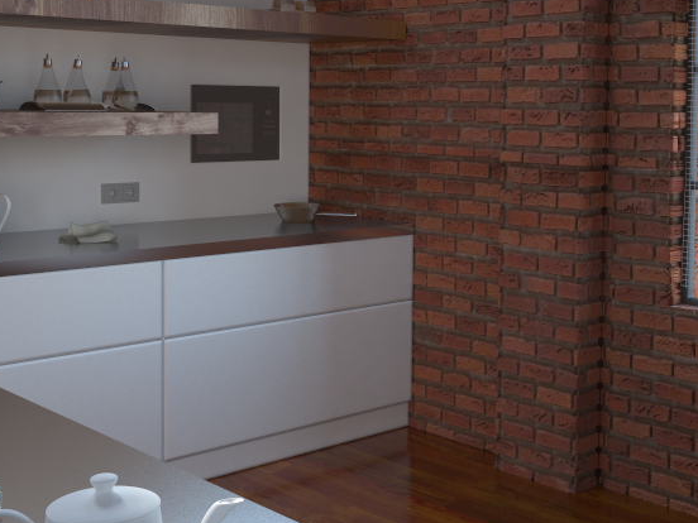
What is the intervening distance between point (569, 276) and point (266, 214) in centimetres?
164

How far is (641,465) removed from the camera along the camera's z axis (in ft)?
12.7

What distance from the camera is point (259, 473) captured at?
4246mm

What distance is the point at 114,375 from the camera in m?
3.87

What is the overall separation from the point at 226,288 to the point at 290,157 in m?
1.16

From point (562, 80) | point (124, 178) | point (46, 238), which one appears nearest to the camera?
point (562, 80)

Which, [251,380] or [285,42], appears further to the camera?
[285,42]

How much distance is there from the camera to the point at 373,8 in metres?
4.74

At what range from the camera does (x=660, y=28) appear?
3.63 m

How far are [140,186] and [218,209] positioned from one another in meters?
0.38

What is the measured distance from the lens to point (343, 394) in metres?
4.52

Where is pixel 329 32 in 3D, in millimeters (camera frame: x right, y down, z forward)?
(-78, -899, 4333)

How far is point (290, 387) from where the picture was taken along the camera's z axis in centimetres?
435

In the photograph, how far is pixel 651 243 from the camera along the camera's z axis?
12.3ft

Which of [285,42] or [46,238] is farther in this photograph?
[285,42]

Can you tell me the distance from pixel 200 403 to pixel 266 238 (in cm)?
64

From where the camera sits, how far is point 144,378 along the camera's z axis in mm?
3944

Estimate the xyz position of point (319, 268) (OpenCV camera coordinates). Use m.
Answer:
(-0.11, 0.02, 4.37)

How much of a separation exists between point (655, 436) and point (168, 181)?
7.31 feet

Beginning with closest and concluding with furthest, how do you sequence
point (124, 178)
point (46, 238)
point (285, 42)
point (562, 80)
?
point (562, 80) < point (46, 238) < point (124, 178) < point (285, 42)

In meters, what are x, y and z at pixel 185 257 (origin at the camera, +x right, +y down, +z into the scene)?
(-0.57, -0.02, 3.98)

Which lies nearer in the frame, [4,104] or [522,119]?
[522,119]

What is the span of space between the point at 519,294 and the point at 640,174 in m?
0.65
